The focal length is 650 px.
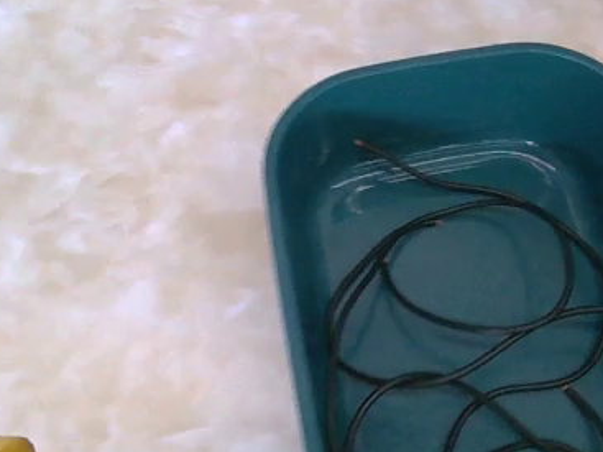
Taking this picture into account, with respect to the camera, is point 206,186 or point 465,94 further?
point 206,186

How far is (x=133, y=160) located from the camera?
1.147 feet

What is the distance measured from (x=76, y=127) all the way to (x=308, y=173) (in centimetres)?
14.3

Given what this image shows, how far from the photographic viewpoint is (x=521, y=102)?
11.90 inches

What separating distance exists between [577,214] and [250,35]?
0.210 meters

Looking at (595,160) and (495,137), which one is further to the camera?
(495,137)

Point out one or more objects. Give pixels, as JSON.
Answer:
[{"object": "black cable", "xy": [501, 390]}]

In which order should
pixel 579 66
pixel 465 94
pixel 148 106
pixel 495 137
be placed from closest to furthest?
pixel 579 66, pixel 465 94, pixel 495 137, pixel 148 106

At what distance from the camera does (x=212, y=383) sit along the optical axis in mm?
293

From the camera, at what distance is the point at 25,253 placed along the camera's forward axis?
32.9cm

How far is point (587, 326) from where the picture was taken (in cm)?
28.5

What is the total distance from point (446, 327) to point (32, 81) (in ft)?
0.874

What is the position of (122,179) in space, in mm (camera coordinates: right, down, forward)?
(-92, -24, 345)

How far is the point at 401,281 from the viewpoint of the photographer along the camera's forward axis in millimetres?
304

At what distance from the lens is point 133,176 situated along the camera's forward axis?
1.133 feet

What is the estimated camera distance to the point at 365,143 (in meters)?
0.314

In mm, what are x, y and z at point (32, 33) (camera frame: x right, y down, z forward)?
(-157, -113, 394)

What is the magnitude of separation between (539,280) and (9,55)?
1.049 feet
